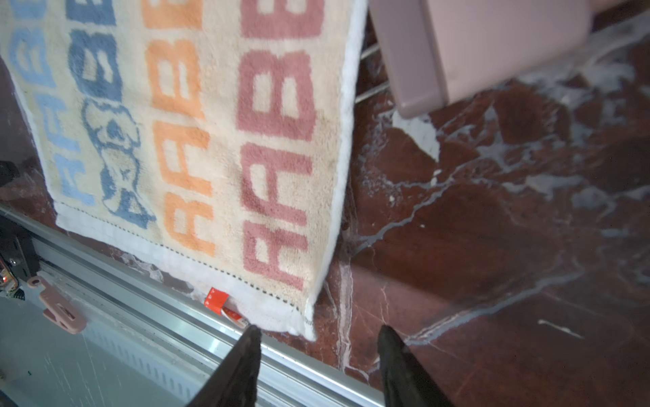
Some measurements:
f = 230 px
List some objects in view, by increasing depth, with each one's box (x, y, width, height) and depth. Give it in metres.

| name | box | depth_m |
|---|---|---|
| cream towel | [0, 0, 366, 340] | 0.129 |
| pink plastic clip | [27, 276, 59, 58] | 0.255 |

